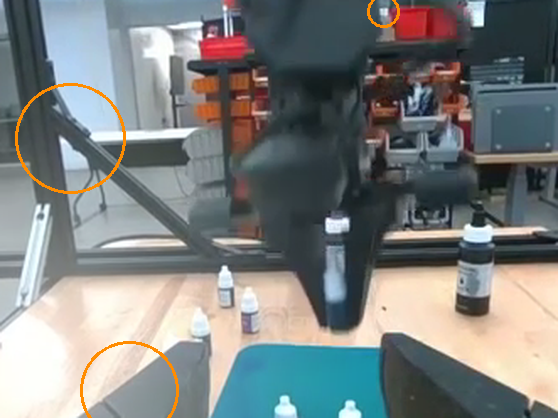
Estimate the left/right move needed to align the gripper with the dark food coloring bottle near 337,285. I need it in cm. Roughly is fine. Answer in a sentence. For the fingers to line up with the dark food coloring bottle near 337,285, the hand should shift 5 centimeters right.
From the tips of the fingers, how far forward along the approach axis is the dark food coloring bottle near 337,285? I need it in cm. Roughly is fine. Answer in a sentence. Looking down the gripper's axis, the fingertips are behind the dark food coloring bottle near 337,285 by 22 centimeters.
